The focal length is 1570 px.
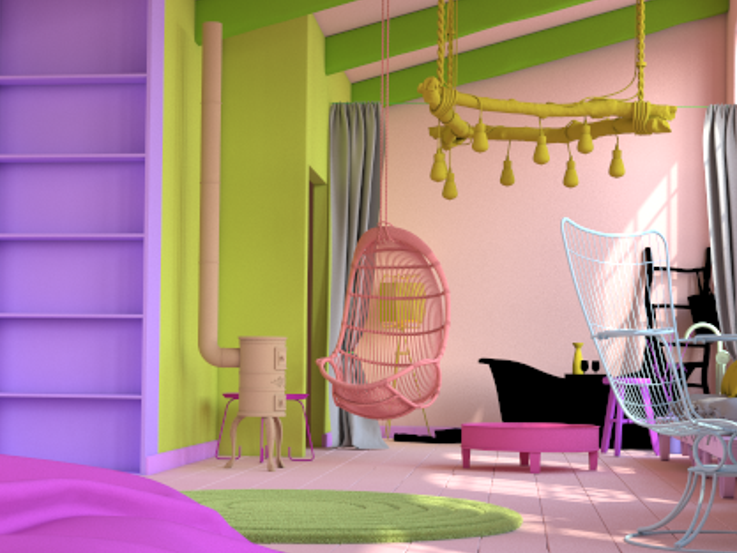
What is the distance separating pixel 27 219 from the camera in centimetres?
939

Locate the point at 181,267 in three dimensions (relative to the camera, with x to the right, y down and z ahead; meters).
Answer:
(-1.20, -0.06, 9.97)

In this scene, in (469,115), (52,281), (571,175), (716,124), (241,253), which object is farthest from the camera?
(469,115)

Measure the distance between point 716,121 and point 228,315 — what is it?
414cm

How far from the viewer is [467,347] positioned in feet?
47.0

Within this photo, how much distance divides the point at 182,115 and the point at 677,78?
5864mm

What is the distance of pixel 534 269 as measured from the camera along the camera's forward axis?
46.9 feet

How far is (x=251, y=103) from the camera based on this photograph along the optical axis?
37.1 ft

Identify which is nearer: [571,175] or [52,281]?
[52,281]

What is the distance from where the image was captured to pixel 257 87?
11312 millimetres

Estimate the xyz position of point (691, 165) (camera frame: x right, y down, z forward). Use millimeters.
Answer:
(2880, -992, 14224)

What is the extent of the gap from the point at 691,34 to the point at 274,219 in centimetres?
501

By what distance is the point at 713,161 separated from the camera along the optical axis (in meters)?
12.4

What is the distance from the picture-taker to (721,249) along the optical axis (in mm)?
12363

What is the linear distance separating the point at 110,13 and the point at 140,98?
0.55 meters

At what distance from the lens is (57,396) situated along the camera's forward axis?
29.8 feet

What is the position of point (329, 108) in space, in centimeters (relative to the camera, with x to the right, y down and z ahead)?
(-32, -136, 1272)

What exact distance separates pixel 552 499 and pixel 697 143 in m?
7.07

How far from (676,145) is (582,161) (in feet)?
2.74

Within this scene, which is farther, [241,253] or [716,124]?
[716,124]

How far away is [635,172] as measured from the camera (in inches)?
562

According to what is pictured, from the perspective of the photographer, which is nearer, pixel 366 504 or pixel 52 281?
pixel 366 504

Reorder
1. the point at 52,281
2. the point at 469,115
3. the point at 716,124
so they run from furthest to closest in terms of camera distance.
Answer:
the point at 469,115 → the point at 716,124 → the point at 52,281
